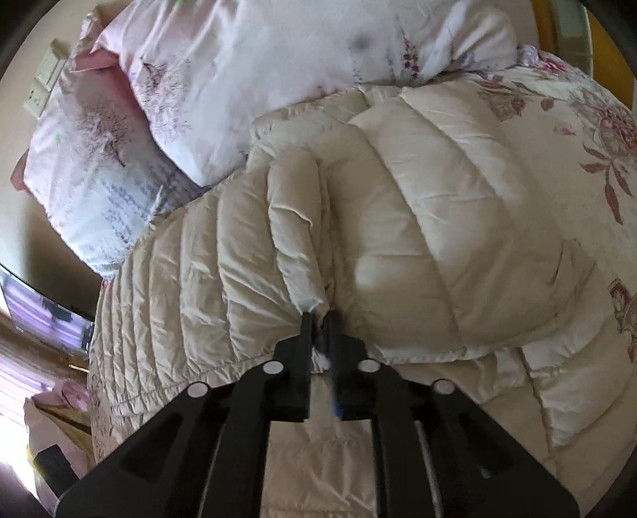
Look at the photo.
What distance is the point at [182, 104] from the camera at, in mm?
200 mm
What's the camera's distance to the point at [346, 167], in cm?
15.1 cm
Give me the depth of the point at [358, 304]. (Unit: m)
0.121 m
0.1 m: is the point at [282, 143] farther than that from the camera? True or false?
true
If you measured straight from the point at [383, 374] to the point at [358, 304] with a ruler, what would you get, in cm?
5.1 cm
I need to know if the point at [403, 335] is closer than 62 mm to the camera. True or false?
false
